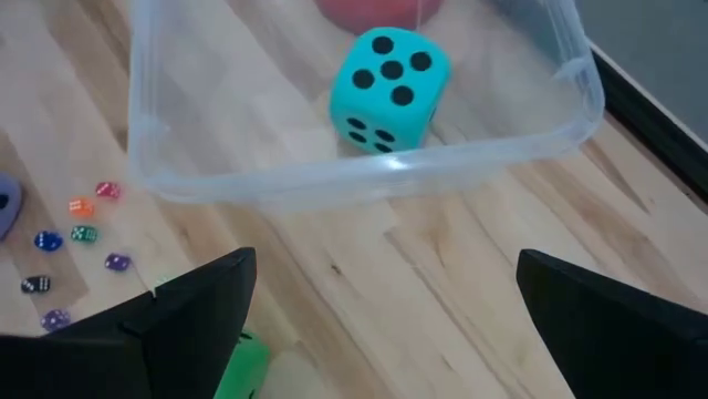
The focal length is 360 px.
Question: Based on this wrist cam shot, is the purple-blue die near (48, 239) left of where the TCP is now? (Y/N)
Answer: Y.

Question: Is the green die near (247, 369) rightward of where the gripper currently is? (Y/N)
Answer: N.

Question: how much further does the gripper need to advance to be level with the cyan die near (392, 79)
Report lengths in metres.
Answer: 0.19 m.

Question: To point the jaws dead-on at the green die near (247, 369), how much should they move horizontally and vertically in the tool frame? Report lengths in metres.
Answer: Left by 0.08 m, down by 0.13 m.

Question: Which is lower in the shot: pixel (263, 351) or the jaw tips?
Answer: Pixel (263, 351).

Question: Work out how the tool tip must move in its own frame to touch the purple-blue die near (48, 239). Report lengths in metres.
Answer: Left by 0.29 m, down by 0.09 m, forward by 0.20 m.

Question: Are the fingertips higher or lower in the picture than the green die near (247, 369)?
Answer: Higher.

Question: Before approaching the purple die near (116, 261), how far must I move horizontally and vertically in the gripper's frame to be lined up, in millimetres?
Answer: Left by 220 mm, down by 104 mm.

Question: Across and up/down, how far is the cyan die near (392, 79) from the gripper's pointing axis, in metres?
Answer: Right by 0.02 m, up by 0.05 m.

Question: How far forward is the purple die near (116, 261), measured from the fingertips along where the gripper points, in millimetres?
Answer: 179 mm.

